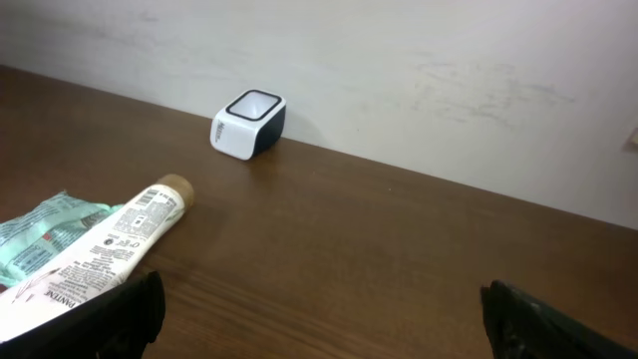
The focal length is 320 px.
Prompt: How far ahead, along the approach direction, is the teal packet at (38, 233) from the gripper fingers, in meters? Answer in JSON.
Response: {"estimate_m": 0.153}

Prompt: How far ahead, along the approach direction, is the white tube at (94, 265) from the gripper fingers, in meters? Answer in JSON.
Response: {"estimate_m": 0.139}

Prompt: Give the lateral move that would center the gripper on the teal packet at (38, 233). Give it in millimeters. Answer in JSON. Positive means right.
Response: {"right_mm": -236}

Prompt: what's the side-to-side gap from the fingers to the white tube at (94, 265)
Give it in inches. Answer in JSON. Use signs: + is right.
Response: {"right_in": -7.3}

